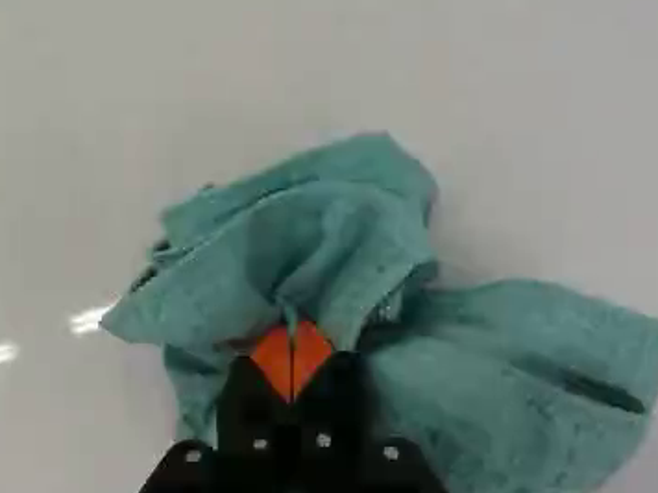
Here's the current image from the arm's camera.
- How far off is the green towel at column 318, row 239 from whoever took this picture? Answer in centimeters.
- Depth: 16.7 cm.
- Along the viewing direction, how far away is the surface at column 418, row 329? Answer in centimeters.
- The camera is 17.4 cm from the surface at column 418, row 329.
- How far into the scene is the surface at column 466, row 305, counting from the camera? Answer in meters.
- About 0.179 m from the camera.
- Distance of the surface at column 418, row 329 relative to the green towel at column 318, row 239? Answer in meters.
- Around 0.052 m, point to point.
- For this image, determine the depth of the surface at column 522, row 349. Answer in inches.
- Around 6.8 in.
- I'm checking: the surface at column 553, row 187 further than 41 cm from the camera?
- No.
